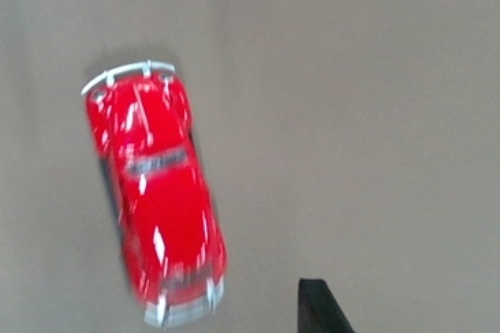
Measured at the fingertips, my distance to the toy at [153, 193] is 64 mm.
